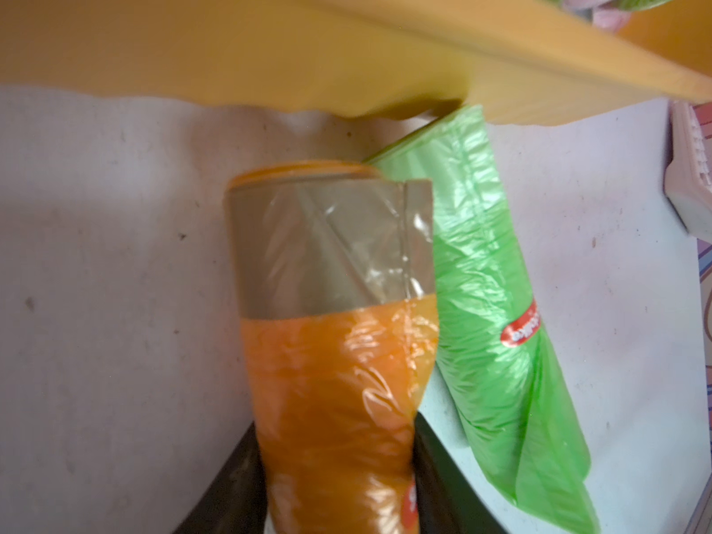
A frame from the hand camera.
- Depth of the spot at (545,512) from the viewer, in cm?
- 12 centimeters.
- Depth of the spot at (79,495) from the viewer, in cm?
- 7 centimeters.
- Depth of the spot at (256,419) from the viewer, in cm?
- 7 centimeters.
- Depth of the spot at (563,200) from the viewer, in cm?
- 21 centimeters.
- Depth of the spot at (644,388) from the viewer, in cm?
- 29 centimeters.
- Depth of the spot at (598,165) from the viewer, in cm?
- 24 centimeters.
